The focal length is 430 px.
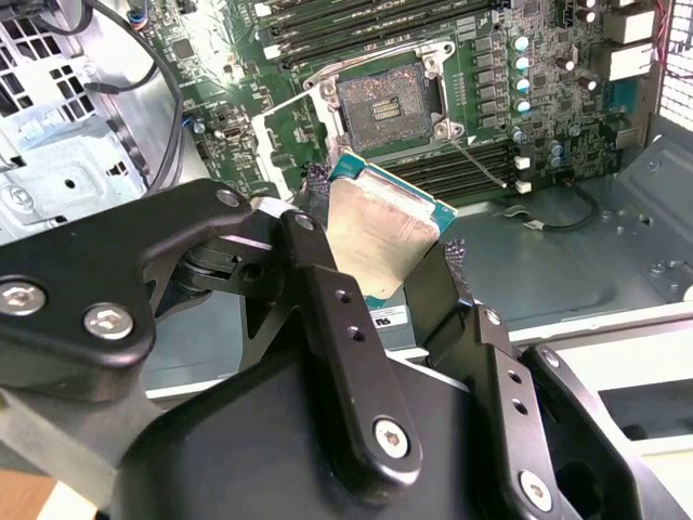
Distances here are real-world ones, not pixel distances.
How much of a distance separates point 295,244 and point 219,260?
1.9 cm

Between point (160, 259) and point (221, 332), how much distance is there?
0.22 metres

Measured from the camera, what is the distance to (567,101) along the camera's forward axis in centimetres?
29.4

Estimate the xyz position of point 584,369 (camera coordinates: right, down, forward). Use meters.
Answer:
(0.129, 0.061, 0.230)

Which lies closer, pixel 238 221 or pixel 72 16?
pixel 238 221

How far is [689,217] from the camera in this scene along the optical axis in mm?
220

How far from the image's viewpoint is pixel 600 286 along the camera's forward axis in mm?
242

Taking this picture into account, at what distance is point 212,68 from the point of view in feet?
0.95

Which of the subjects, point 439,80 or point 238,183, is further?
point 238,183

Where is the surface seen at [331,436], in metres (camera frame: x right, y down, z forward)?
(-0.002, 0.027, 0.065)

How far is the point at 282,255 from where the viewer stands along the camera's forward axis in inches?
4.17

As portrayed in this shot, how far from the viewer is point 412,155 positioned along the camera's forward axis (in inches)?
12.61

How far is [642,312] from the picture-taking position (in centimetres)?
21.0

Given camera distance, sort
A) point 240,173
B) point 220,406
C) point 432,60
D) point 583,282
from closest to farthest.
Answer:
point 220,406
point 583,282
point 432,60
point 240,173

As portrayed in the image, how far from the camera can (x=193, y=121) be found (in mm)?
310

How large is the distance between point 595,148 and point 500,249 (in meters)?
0.11

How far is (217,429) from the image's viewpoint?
59mm

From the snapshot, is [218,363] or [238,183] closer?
[218,363]

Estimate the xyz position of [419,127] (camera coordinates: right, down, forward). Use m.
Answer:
(0.053, -0.093, 0.306)

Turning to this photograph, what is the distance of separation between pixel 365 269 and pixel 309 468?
0.09m

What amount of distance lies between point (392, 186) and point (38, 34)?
0.914 ft

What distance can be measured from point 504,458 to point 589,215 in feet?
0.88

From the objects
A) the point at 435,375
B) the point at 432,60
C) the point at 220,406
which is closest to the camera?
the point at 220,406
